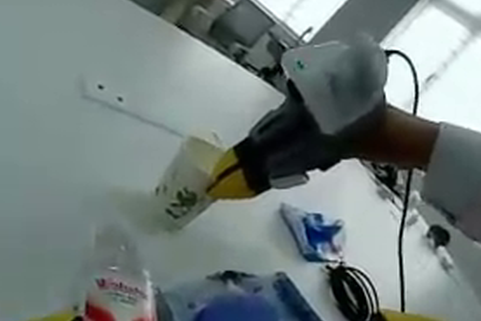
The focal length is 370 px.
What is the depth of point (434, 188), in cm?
29.5
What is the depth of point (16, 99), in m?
0.350
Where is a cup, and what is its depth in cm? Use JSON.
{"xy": [179, 191], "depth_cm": 35.8}
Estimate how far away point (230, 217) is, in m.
0.483
